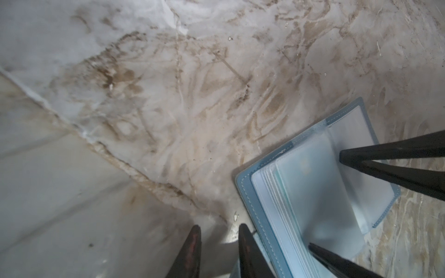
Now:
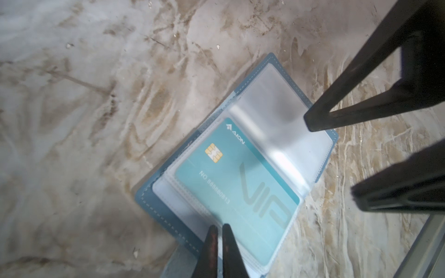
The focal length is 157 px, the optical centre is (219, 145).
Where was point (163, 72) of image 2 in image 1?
[284, 81]
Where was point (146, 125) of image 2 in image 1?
[264, 117]
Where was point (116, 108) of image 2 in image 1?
[248, 96]
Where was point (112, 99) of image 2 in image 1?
[247, 89]
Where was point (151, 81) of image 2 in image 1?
[274, 85]
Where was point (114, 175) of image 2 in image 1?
[236, 147]
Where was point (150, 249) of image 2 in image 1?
[246, 218]
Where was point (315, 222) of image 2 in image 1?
[368, 258]
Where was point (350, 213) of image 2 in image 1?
[399, 265]
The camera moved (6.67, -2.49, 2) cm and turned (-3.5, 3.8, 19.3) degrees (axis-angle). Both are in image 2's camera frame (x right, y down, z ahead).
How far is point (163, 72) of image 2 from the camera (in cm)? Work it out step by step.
Same point in image 1: (284, 81)
Lens distortion: small
Without the rotation = (284, 81) rotated by (3.5, -3.8, -19.3) degrees = (248, 55)
Disparity in x = 248 - 163 = 85 px
Pixels from centre = 248 - 219 = 29 px
Depth = (focal length * move right - pixels from centre * move ahead) / disparity = (157 * 6.67 - 29 * 2) / 85 = (1047.19 - 58) / 85 = 989.19 / 85 = 11.6 cm
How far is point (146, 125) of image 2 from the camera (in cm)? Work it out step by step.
Same point in image 1: (264, 117)
Lens distortion: small
Without the rotation = (264, 117) rotated by (3.5, -3.8, -19.3) degrees = (240, 96)
Disparity in x = 240 - 146 = 94 px
Pixels from centre = 240 - 219 = 21 px
Depth = (focal length * move right - pixels from centre * move ahead) / disparity = (157 * 6.67 - 21 * 2) / 94 = (1047.19 - 42) / 94 = 1005.19 / 94 = 10.7 cm
